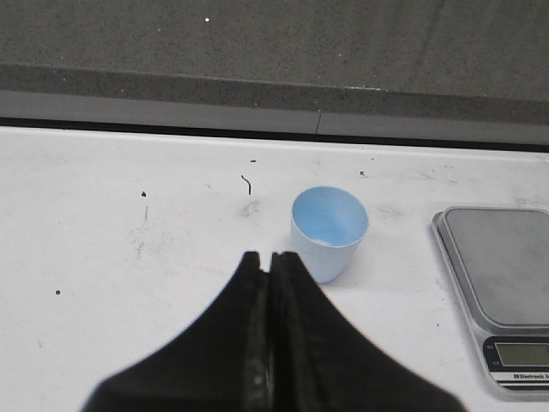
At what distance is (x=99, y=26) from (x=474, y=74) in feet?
1.698

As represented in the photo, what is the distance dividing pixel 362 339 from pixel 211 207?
43.2cm

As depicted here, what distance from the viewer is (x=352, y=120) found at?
57.9 cm

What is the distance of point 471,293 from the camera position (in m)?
0.409

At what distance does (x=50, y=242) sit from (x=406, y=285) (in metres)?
0.380

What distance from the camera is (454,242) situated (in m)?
0.447

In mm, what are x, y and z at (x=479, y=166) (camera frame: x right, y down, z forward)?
(285, -28, 593)

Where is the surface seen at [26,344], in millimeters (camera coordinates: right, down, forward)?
(-219, 139, 373)

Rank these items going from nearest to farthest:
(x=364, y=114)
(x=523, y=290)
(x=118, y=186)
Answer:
(x=523, y=290)
(x=118, y=186)
(x=364, y=114)

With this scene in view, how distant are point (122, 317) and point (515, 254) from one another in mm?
398

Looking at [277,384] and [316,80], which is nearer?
[277,384]

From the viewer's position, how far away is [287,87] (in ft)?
1.736

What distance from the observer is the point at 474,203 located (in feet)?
1.777

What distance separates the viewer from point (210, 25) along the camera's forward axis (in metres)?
0.613

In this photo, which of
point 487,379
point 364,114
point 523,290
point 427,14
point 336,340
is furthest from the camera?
point 427,14

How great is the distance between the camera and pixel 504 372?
0.371 meters

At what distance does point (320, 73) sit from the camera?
0.548 meters

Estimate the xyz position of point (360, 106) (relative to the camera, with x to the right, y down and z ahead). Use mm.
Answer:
(112, -105, 553)

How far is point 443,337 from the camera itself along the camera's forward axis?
1.352 feet

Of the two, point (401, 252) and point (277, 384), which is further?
point (401, 252)

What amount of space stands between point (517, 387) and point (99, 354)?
1.193ft

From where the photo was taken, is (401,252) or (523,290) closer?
(523,290)

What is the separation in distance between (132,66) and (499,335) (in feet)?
1.621
